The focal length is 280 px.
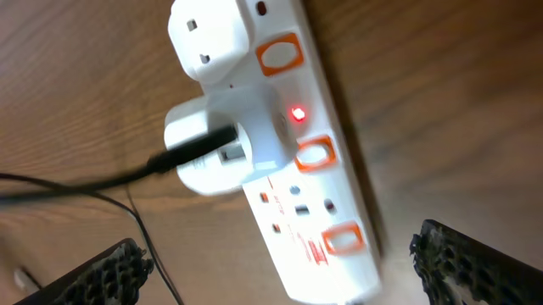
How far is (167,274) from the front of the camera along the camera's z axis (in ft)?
1.000

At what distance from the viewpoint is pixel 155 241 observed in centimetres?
29.1

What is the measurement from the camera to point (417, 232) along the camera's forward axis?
16.4cm

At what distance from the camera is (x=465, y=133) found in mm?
137

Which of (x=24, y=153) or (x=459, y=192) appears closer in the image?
(x=459, y=192)

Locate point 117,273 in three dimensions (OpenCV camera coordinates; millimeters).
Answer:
(-44, 36, 80)

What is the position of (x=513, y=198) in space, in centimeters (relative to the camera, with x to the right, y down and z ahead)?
(12.3, 2.4, 13.7)

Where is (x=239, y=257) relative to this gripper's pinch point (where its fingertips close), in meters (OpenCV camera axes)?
(-0.025, 0.059, 0.147)

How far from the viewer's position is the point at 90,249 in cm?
36.9

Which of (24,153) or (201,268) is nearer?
(201,268)

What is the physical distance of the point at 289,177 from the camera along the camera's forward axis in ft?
0.513

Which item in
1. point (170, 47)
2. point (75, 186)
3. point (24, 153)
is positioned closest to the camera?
point (170, 47)

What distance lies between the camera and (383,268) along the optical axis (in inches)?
7.21

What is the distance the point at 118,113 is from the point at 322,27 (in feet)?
0.634

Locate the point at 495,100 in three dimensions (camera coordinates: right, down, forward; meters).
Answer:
(0.105, -0.024, 0.127)

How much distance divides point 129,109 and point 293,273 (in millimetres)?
188

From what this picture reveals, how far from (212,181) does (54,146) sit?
0.907 ft

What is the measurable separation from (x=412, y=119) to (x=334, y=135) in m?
0.042

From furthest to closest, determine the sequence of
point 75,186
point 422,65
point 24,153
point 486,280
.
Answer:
1. point 24,153
2. point 75,186
3. point 422,65
4. point 486,280

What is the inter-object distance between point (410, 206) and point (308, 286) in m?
0.084

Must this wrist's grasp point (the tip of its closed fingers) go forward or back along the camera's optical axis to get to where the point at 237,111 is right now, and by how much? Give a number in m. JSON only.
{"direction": "forward", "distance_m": 0.026}

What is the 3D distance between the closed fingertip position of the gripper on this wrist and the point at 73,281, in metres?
0.055

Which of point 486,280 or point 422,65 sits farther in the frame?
point 422,65

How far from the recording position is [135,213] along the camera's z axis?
0.948ft

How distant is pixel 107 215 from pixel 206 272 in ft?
0.463

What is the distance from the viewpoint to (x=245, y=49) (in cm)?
13.9

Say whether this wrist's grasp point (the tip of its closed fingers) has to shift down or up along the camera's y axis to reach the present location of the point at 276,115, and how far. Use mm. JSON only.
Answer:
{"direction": "up", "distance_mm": 51}
